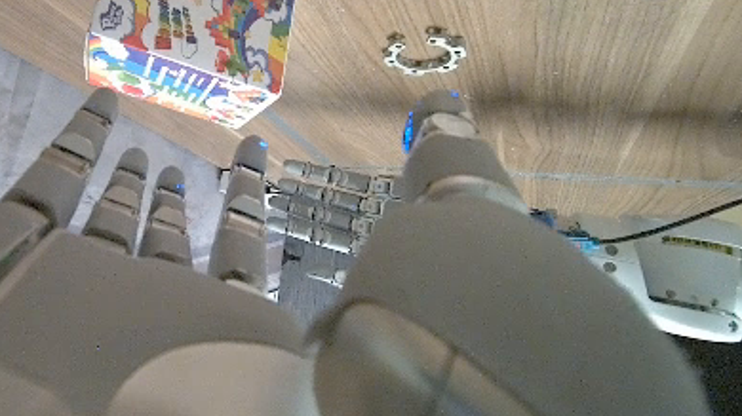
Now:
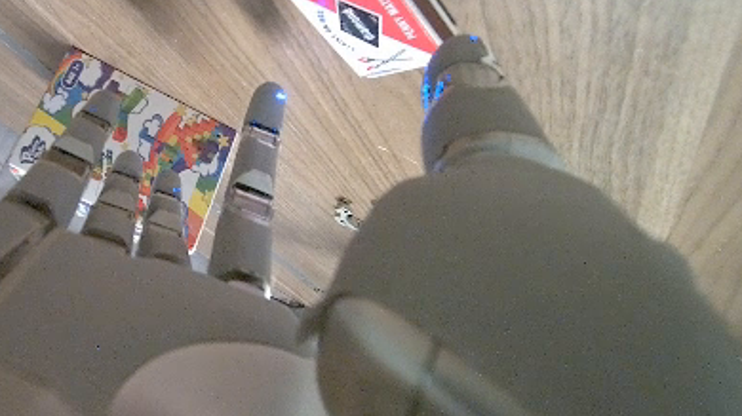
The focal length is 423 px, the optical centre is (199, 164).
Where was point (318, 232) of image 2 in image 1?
[353, 90]
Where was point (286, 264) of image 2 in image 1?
[305, 145]
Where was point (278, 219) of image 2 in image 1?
[312, 86]
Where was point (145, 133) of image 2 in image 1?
out of view
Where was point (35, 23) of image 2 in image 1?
out of view
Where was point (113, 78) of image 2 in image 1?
out of view
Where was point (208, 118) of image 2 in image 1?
out of view
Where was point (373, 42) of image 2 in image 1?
out of view
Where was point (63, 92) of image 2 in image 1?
out of view
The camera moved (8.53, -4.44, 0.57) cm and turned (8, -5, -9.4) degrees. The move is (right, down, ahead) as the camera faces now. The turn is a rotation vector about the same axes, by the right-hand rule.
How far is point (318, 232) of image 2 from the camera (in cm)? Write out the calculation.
Same point in image 1: (353, 90)
Lens distortion: small
With the camera's turn undone = (353, 90) rotated by (-8, 5, 9.4) degrees = (400, 178)
Shift in x = 400 − 318 = 82 px
Pixels from centre = 400 − 199 = 201 px
Depth = (focal length × move right − pixels from centre × move ahead) ÷ shift = (423 × 8.53 − 201 × 0.57) ÷ 82 = (3608.19 − 114.57) ÷ 82 = 3493.62 ÷ 82 = 42.6 cm
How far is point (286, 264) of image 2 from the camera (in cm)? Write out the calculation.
Same point in image 1: (305, 145)
Lens distortion: small
With the camera's turn undone = (305, 145) rotated by (-8, 5, 9.4) degrees = (343, 226)
Shift in x = 343 − 286 = 57 px
Pixels from centre = 343 − 199 = 144 px
Depth = (focal length × move right − pixels from centre × move ahead) ÷ shift = (423 × 8.53 − 144 × 0.57) ÷ 57 = (3608.19 − 82.08) ÷ 57 = 3526.11 ÷ 57 = 61.9 cm
